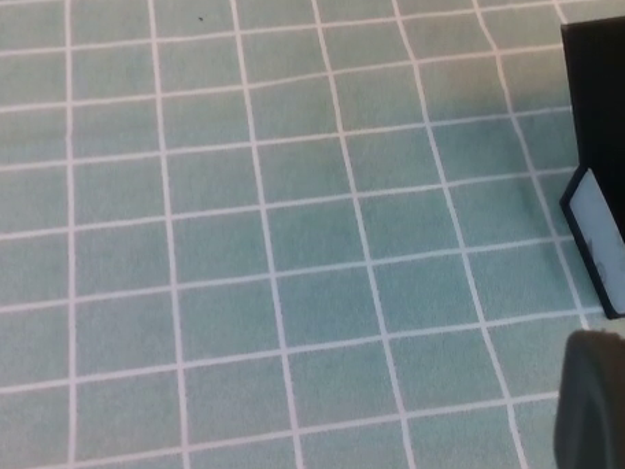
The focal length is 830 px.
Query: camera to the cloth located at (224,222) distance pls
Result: 419mm.
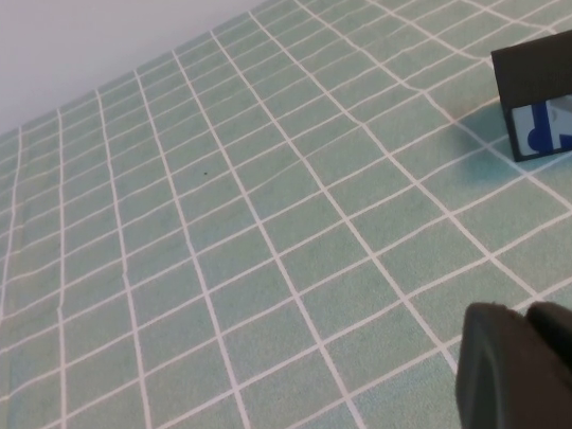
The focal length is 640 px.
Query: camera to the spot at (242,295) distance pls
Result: 372mm.
